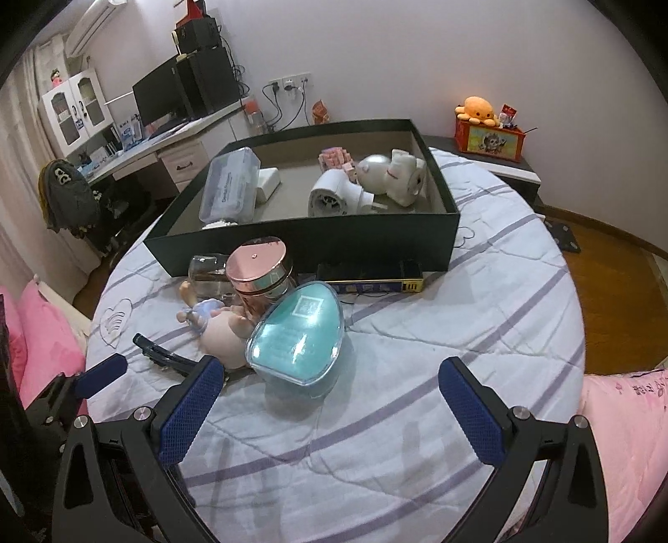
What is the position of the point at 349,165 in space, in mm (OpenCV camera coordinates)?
(20, -119, 234)

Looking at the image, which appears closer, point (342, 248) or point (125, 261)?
point (342, 248)

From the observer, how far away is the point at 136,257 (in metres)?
0.282

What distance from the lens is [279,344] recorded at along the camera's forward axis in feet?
0.472

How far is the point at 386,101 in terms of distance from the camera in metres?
1.041

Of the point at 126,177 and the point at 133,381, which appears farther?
the point at 126,177

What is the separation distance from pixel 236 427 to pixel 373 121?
374 millimetres

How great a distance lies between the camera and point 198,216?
0.285 metres

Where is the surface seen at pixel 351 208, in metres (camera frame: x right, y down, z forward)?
(0.019, -0.066, 0.211)

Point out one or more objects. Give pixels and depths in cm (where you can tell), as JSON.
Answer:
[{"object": "teal case", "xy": [299, 334], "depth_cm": 14.6}, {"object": "white cylinder gadget", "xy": [332, 199], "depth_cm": 21.5}, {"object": "box", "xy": [301, 234], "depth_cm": 17.8}, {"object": "clear plastic case", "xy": [230, 188]}, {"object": "white toy", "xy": [393, 173], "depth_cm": 21.6}, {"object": "striped bedspread", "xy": [459, 318], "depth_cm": 16.2}]

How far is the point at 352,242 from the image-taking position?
0.178 metres

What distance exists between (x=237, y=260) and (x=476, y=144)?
3.975ft

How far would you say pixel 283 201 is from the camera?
11.39 inches

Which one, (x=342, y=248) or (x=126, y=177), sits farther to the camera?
(x=126, y=177)

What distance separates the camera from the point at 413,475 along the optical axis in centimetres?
10.6

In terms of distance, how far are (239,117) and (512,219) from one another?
1.379 metres

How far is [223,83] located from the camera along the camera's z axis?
3.084 feet

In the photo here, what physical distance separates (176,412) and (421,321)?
0.499ft
